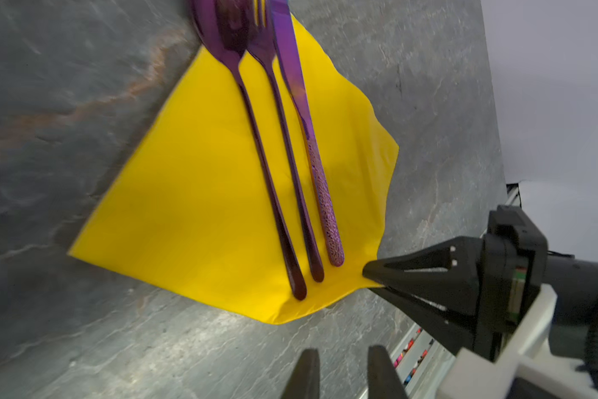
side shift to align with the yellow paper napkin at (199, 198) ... left: 3.1 inches
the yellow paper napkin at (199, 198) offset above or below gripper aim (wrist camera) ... up: 0.6 inches
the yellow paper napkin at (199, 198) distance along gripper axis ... 3.5 inches
